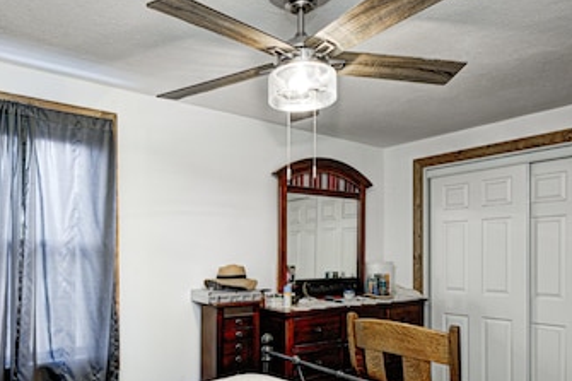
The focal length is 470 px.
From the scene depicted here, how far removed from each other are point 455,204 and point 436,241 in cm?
38

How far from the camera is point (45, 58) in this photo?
2683 millimetres

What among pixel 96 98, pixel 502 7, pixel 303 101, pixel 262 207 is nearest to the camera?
pixel 303 101

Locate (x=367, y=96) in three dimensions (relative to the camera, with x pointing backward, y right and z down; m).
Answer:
(-3.39, 0.53, -0.61)

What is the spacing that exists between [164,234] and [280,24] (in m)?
1.63

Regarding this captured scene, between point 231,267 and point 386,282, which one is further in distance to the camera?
point 386,282

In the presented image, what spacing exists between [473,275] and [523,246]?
0.47m

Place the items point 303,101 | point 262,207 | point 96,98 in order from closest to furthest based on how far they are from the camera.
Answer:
point 303,101, point 96,98, point 262,207

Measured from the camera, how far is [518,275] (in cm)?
394

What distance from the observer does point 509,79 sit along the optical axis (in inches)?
126

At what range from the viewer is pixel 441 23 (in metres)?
2.41

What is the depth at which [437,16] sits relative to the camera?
2340 millimetres

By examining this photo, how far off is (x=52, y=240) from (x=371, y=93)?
7.39ft

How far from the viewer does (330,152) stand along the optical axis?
14.6 feet

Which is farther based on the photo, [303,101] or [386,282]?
[386,282]

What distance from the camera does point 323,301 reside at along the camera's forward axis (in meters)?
3.76

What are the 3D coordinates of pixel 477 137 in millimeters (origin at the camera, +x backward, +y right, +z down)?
(-4288, 1588, -408)

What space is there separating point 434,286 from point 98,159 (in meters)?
3.19

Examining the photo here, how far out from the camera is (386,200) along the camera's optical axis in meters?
4.89

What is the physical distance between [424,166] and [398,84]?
5.27 feet

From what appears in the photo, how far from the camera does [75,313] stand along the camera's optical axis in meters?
2.67

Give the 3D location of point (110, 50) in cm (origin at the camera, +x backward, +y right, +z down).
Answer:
(-258, -96, -74)

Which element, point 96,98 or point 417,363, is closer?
point 417,363
